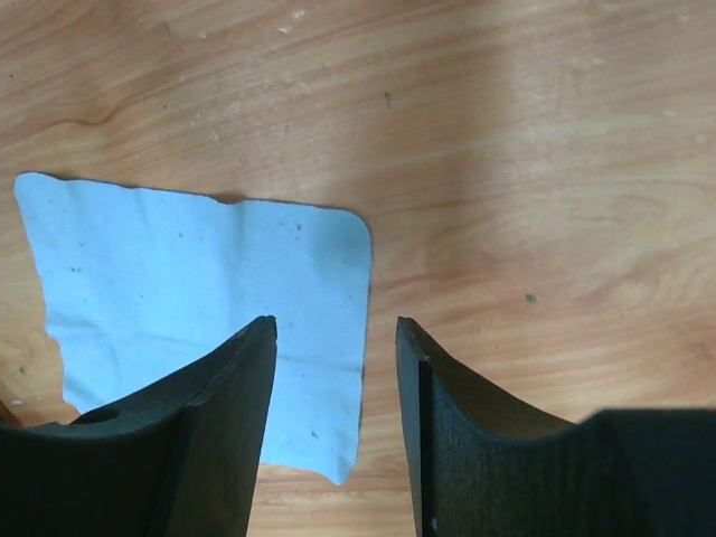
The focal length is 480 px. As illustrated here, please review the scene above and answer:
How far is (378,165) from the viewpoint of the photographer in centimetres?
15.2

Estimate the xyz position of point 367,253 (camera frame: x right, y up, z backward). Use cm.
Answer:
(0.3, 0.5, -16.7)

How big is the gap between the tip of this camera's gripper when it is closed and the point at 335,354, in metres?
0.045

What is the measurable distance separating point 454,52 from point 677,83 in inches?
2.33

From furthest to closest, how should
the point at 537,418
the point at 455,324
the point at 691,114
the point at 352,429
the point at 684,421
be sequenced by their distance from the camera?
the point at 352,429, the point at 455,324, the point at 691,114, the point at 537,418, the point at 684,421

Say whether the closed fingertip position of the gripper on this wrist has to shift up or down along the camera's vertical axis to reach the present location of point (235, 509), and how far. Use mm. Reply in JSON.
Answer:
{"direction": "down", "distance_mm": 30}

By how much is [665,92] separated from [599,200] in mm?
33

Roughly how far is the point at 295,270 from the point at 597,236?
0.333ft

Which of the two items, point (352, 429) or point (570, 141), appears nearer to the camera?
point (570, 141)

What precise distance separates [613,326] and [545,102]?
8.1 cm

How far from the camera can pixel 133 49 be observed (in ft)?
0.482

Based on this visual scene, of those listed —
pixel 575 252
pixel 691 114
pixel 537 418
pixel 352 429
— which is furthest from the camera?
pixel 352 429

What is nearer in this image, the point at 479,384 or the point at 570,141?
the point at 479,384

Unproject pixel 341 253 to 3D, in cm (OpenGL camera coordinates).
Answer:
(-0.6, 0.5, -16.9)

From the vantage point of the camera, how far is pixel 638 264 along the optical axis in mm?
153

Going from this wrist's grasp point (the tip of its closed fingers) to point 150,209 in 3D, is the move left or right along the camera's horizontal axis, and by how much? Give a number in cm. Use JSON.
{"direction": "left", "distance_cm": 6.8}

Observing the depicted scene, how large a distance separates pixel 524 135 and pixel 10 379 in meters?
0.258

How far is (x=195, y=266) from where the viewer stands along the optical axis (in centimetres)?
18.3

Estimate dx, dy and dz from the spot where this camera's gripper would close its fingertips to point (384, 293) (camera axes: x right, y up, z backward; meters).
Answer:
(0.017, 0.010, -0.025)

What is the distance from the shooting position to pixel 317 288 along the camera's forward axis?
0.178m

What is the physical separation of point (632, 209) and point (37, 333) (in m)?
0.244

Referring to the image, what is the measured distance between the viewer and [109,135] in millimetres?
163

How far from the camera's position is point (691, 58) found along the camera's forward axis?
0.124 metres

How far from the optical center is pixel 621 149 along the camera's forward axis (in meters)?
0.137

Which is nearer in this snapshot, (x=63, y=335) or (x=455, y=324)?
(x=455, y=324)

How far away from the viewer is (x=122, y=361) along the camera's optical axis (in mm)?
215

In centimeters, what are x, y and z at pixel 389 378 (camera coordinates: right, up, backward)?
(1.3, -4.4, -19.3)
